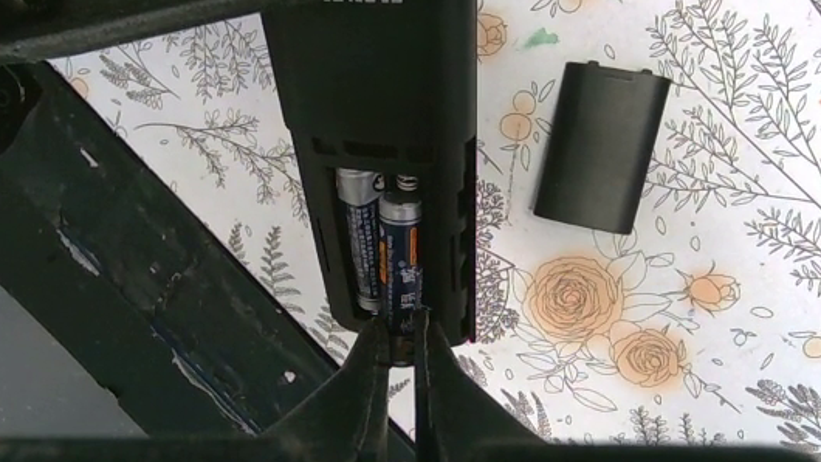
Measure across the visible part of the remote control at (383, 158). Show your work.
Physical size ≈ 3.6 cm
Opposite edges: (298, 158), (474, 158)
Size in the image = 474 - 298 = 176 px
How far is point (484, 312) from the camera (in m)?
0.27
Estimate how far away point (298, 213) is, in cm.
28.1
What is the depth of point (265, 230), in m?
0.29
